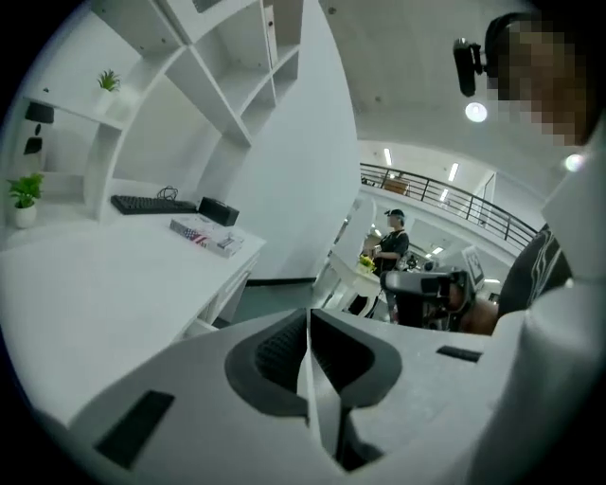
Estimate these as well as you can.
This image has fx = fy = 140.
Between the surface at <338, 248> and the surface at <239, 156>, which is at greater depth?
The surface at <338, 248>
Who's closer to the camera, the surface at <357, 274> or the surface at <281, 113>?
The surface at <281, 113>
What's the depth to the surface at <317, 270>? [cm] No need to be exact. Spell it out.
Two hundred eighty-eight centimetres
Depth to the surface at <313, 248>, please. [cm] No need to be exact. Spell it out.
Two hundred thirty centimetres
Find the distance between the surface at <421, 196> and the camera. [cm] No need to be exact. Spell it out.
Three hundred thirty-seven centimetres
